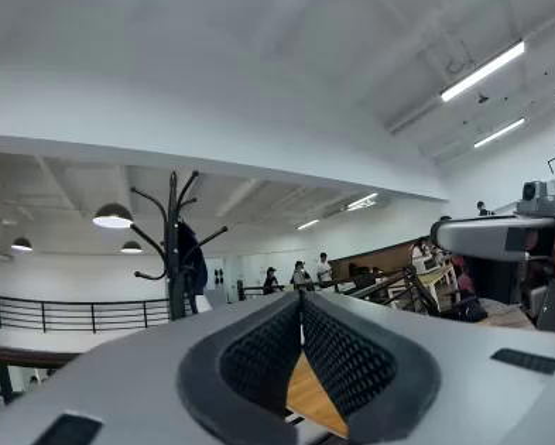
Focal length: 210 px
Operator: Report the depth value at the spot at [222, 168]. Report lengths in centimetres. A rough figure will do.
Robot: About 158 cm.
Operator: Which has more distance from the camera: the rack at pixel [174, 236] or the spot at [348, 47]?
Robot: That would be the spot at [348, 47].
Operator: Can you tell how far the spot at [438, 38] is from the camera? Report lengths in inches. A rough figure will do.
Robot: About 65 in from the camera.
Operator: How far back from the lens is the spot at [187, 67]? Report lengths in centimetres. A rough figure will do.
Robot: It's about 151 cm away.
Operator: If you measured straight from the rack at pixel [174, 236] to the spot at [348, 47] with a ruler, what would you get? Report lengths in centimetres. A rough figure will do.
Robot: Somewhere around 278 cm.
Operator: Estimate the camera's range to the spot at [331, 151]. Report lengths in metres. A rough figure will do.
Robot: That's 2.20 m.
